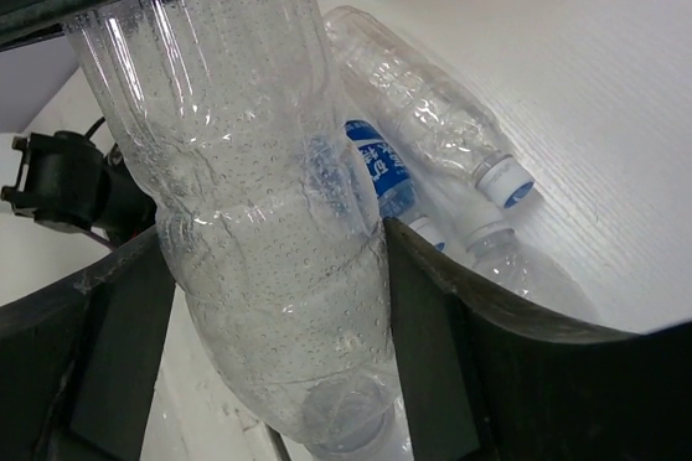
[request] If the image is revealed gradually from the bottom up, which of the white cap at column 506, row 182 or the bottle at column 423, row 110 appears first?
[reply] the white cap
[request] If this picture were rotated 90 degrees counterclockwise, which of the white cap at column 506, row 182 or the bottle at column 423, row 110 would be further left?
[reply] the bottle
